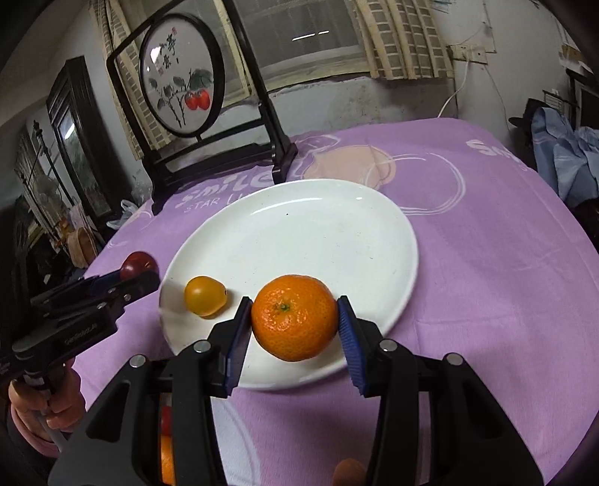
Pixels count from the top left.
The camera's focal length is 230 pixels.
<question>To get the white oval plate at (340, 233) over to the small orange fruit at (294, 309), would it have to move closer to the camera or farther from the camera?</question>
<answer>closer</answer>
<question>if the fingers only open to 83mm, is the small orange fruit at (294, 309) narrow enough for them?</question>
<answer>yes</answer>
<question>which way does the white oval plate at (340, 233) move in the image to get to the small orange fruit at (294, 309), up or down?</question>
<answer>down</answer>
